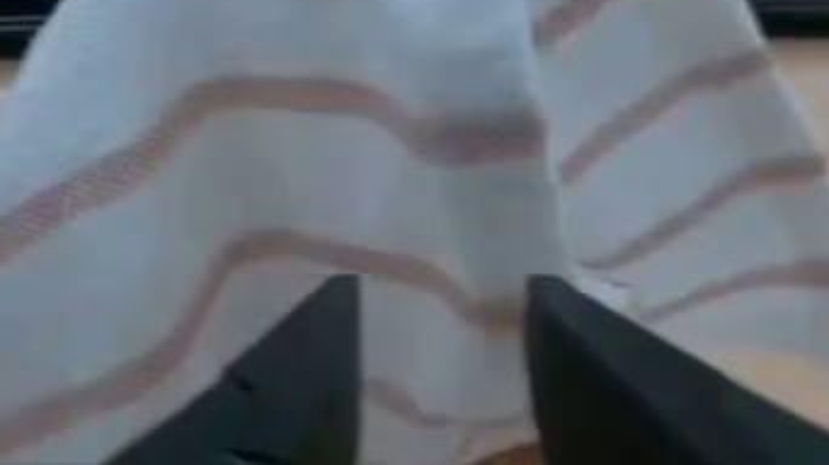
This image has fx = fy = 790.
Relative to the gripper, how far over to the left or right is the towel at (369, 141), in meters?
0.011 left

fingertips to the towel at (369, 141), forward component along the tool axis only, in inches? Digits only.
0.9

